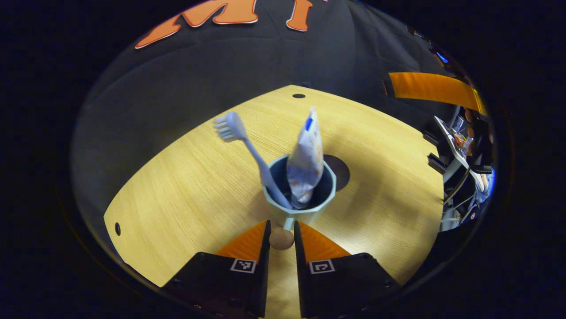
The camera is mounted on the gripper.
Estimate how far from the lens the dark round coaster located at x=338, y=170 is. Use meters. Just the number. 0.271
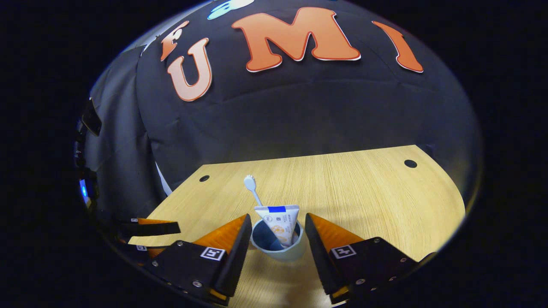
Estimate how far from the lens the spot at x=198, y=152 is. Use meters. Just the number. 0.702
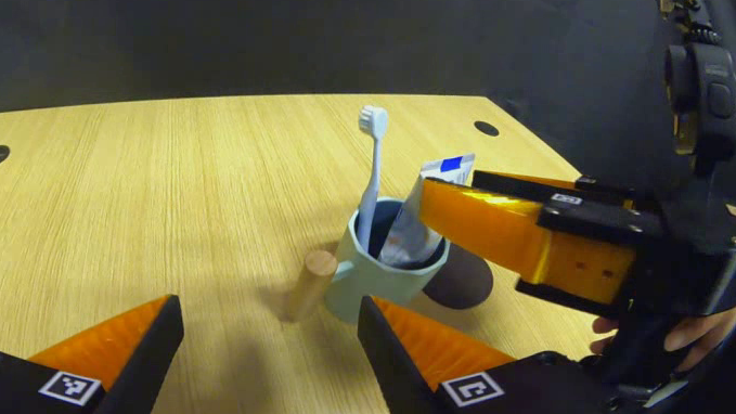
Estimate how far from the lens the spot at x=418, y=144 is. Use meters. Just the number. 0.545
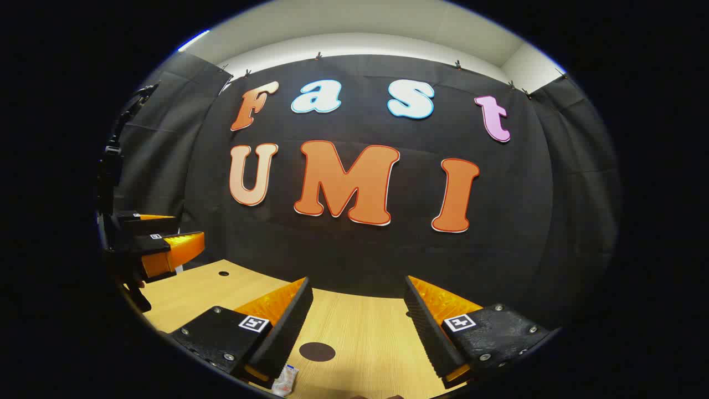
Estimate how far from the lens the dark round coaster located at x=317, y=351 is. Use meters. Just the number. 0.331
